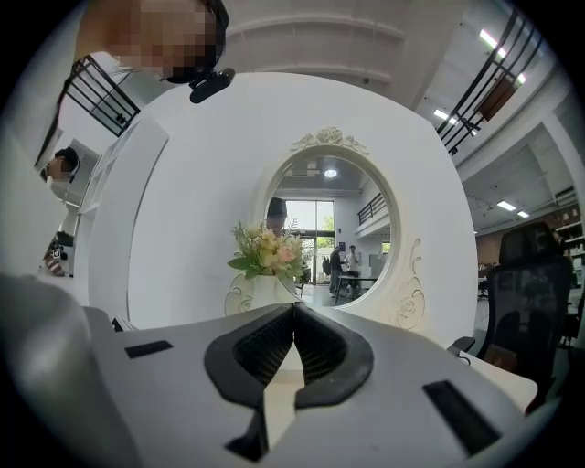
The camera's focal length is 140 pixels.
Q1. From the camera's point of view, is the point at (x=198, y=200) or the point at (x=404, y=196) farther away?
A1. the point at (x=198, y=200)

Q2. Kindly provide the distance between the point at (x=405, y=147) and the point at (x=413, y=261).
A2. about 49.8 cm

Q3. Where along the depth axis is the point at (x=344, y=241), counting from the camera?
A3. about 44.4 cm

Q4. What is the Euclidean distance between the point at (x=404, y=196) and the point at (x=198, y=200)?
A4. about 79.4 cm

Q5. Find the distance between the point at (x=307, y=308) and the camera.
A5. about 9.5 cm

